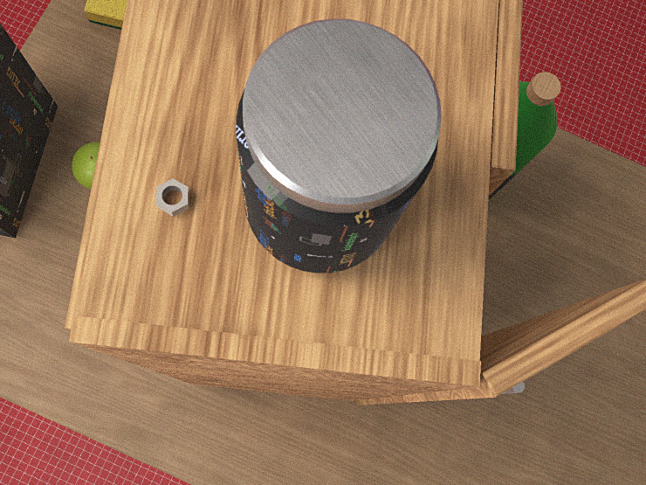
Work out whether the spot at (33, 142) or the nut near (168, 188) is the more distant one.
spot at (33, 142)

Find the distance between the spot at (10, 231) and the camera. Give it in cm. Just the number.
91.9

Tell me how far it is between the jar near (334, 142) and the nut near (168, 188). Give it in cm. Just the number.
14.1

Is the spot at (91, 301) set back farther from the camera than the jar near (334, 142)?
Yes

